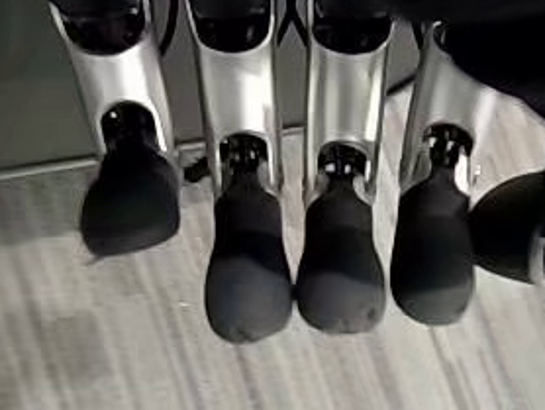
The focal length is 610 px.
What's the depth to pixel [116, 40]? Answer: 11.3cm or so.
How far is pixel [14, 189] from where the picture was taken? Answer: Looks like 64.5cm.
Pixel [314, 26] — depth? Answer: It's about 11.3cm away.
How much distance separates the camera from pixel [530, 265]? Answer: Somewhere near 12.2cm.
